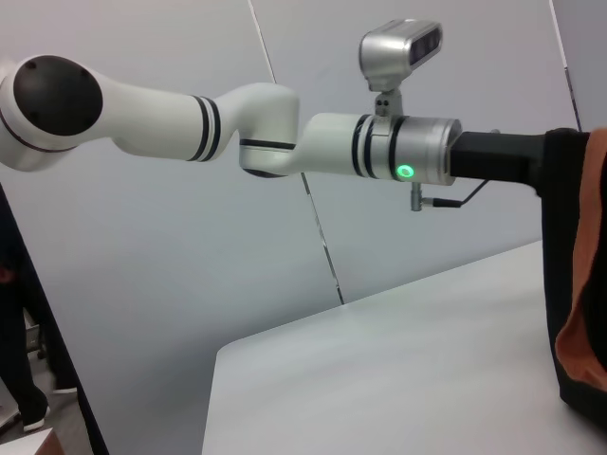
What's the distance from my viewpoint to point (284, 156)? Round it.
It's about 57 centimetres away.
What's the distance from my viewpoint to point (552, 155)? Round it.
It's about 41 centimetres away.
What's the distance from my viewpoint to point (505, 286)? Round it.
It's about 71 centimetres away.
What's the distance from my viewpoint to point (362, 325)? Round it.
It's about 72 centimetres away.
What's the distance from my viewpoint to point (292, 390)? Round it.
It's about 60 centimetres away.
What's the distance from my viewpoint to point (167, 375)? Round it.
It's about 84 centimetres away.
